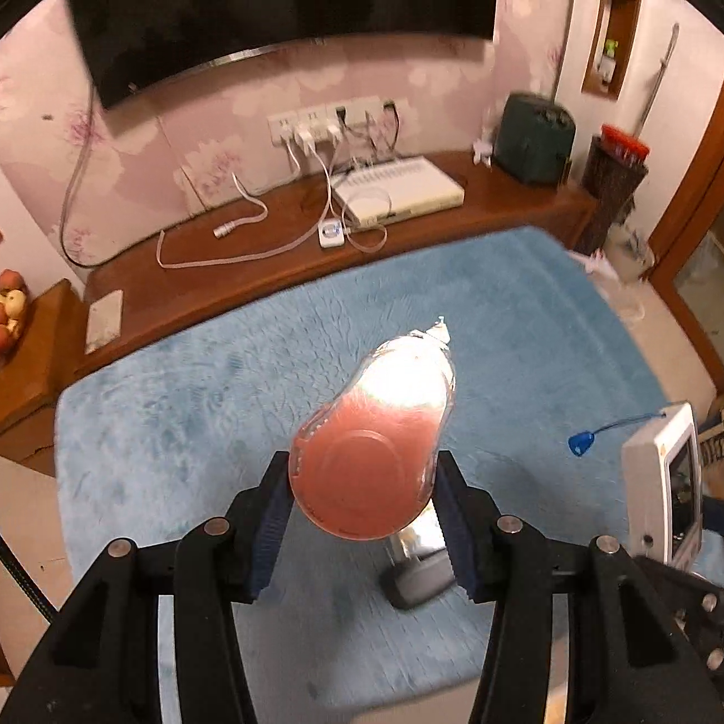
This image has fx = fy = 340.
[INFO] the pink bottle at (376,446) longest dimension: 2.7 inches
[INFO] gripper opening for the pink bottle at (376,446): 1.6 inches
[INFO] the blue-covered bench at (192,422) vs the pink bottle at (376,446) closest: the pink bottle
